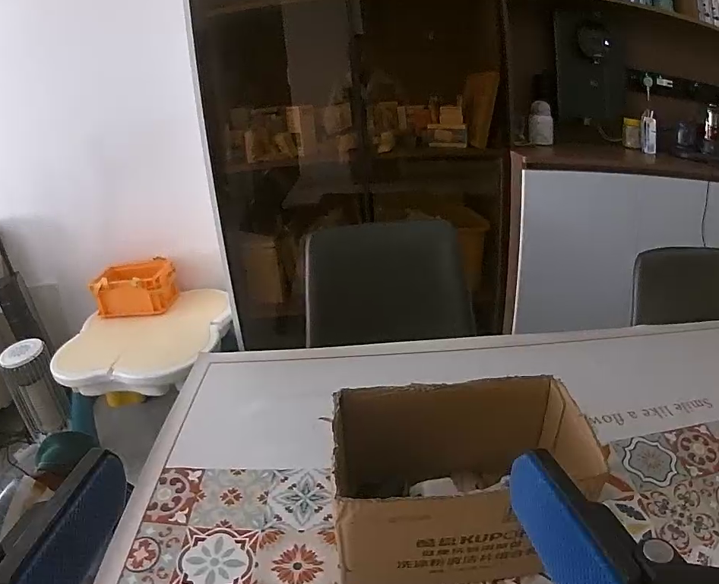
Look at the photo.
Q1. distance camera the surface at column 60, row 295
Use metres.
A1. 1.77

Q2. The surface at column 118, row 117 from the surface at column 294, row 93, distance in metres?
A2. 0.77

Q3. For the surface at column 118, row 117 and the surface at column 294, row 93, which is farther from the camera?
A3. surface at column 118, row 117

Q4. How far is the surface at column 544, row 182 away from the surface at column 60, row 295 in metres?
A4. 1.93

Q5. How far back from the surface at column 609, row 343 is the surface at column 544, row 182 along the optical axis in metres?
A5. 0.37

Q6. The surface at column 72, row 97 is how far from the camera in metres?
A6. 1.45

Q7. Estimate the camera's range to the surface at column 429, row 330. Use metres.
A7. 1.11

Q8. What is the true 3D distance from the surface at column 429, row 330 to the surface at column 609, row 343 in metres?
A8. 0.45

